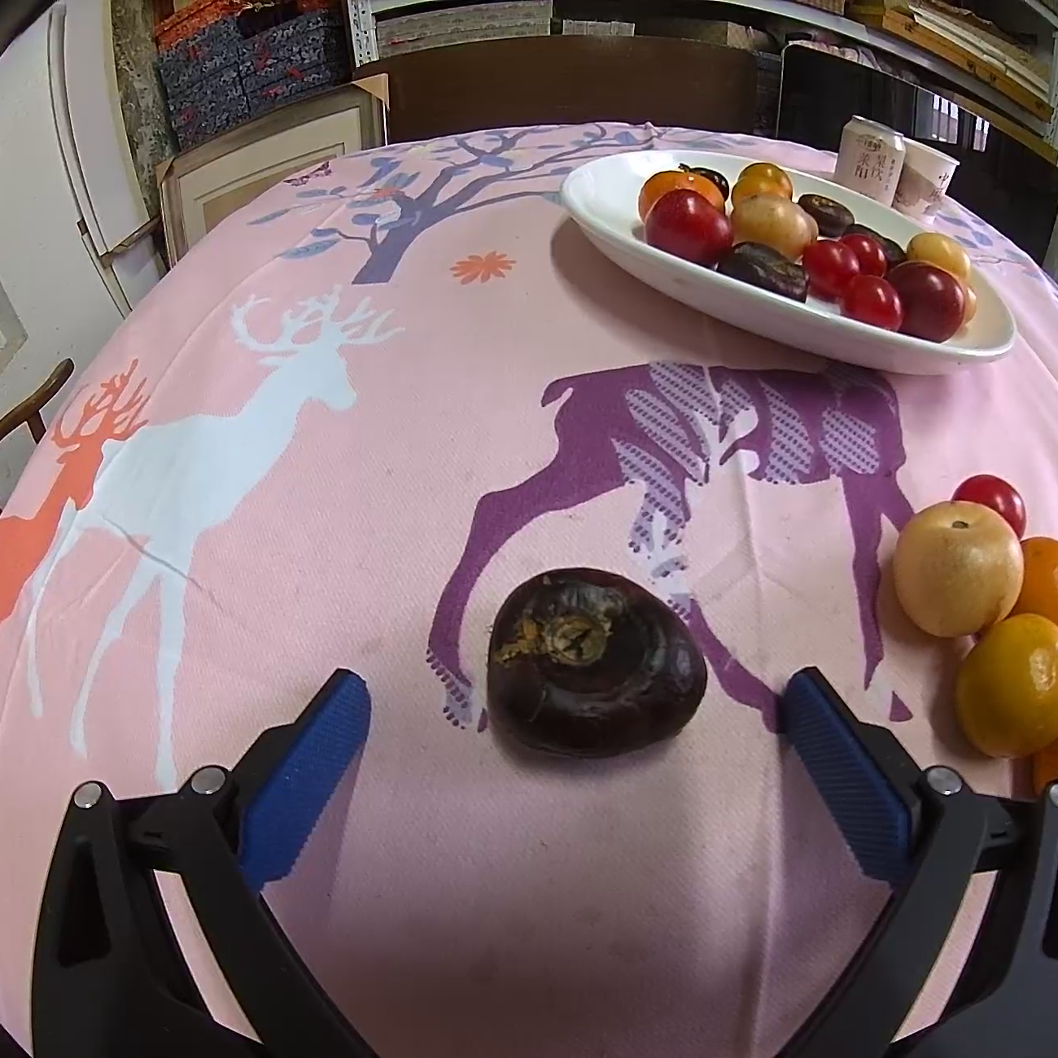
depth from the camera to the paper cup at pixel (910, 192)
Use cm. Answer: It's roughly 32.9 centimetres from the lens.
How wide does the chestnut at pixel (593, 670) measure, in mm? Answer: It measures about 45 millimetres.
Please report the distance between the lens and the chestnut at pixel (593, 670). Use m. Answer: Roughly 0.097 metres.
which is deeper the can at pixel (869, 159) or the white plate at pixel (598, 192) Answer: The can sits farther back.
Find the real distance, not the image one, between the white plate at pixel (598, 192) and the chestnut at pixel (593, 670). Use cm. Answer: The distance is about 25.6 centimetres.
